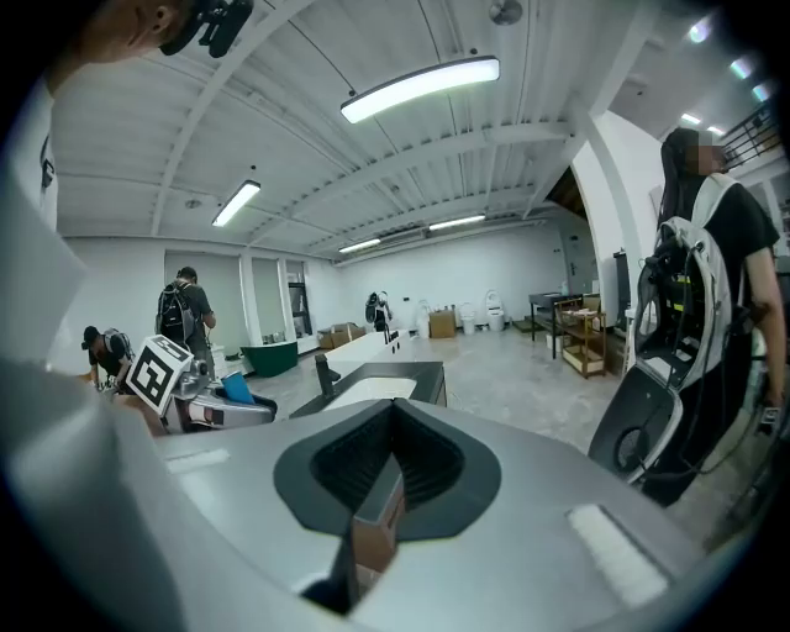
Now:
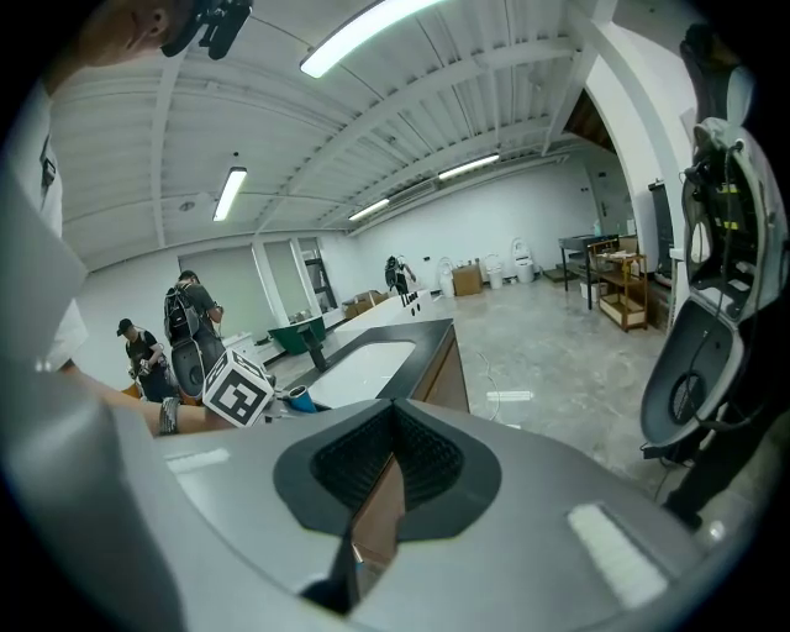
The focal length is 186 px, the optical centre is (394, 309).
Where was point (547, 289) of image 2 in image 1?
[515, 338]
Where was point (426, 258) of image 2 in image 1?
[405, 299]
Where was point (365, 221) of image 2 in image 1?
[353, 255]
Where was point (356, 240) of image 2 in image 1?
[341, 271]
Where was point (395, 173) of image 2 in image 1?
[391, 217]
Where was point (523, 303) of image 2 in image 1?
[493, 349]
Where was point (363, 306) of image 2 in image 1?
[339, 337]
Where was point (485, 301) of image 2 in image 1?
[458, 345]
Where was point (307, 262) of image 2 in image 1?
[291, 284]
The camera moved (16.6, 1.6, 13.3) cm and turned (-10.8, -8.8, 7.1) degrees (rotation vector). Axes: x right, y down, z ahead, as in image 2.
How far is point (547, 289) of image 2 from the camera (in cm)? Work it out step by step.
Same point in image 1: (515, 338)
Lens distortion: too large to triangulate
Depth by eye ≈ 287.9 cm
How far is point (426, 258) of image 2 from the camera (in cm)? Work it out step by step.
Same point in image 1: (405, 299)
Lens distortion: small
With the camera's turn undone = (405, 299) rotated by (10.8, 8.8, -7.1) degrees = (431, 259)
Shift in x = 431 - 426 = 5 px, too small to triangulate
Depth by eye ≈ 510.2 cm
